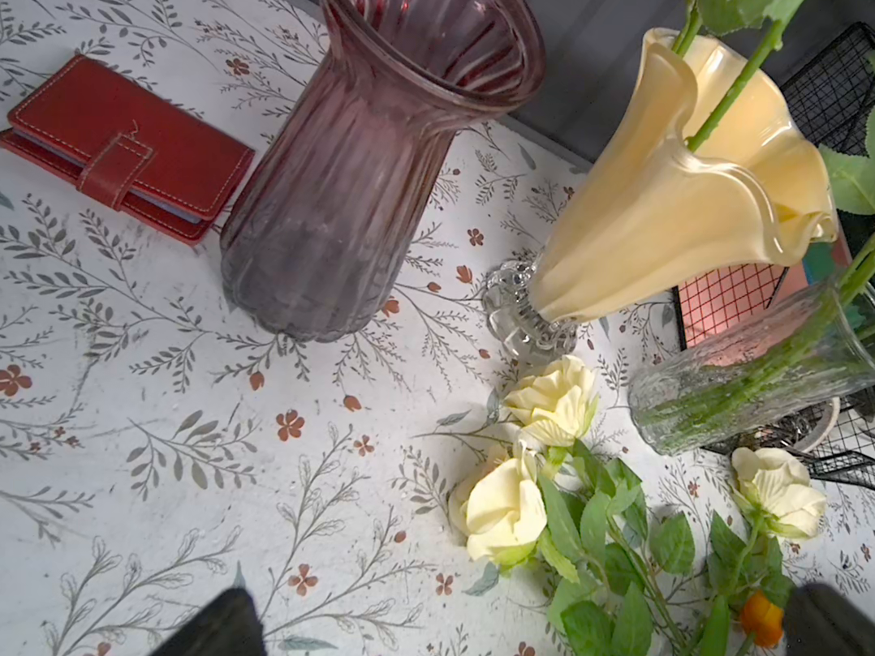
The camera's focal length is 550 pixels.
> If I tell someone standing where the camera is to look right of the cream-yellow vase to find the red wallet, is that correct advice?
no
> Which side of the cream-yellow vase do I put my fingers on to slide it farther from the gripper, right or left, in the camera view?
left
